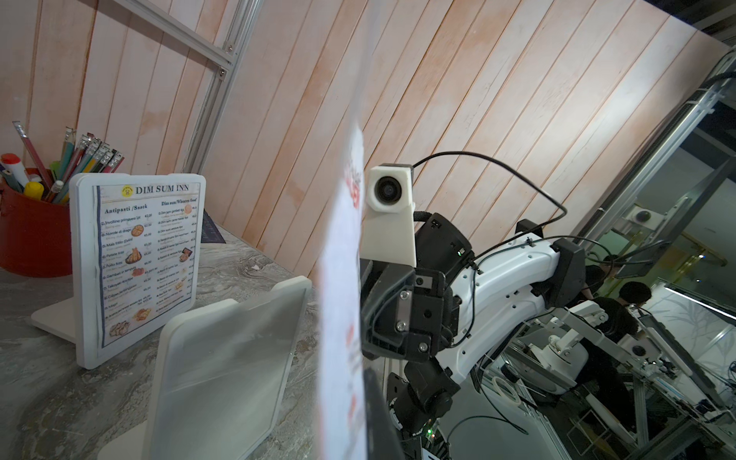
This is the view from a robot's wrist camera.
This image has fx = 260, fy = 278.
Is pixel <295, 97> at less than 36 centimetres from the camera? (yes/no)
no
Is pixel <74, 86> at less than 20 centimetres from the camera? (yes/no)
no
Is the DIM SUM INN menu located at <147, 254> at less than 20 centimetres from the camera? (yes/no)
no
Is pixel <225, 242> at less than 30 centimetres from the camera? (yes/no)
no
